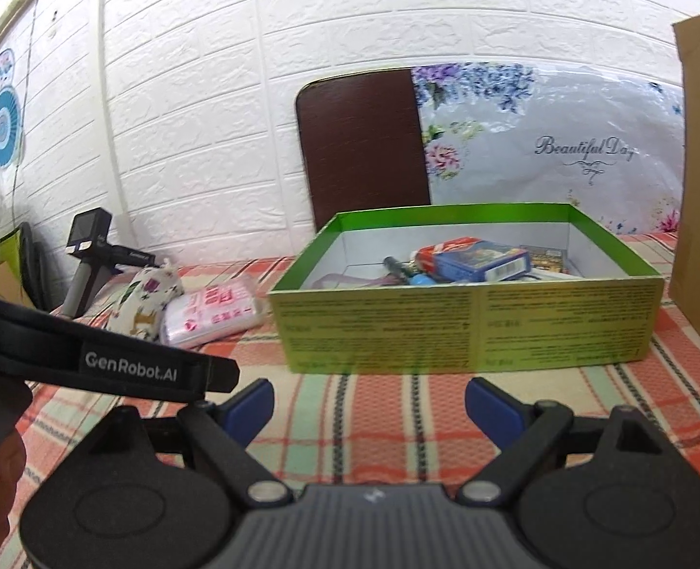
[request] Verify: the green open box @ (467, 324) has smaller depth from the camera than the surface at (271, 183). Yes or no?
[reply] Yes
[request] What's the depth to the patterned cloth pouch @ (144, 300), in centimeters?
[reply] 33.9 centimeters
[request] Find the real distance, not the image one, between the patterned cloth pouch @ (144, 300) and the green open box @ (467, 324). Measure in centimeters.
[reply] 31.6 centimeters
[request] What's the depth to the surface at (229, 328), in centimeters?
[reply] 33.1 centimeters
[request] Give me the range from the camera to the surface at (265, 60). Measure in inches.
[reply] 17.8 inches
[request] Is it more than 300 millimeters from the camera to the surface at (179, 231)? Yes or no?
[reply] Yes
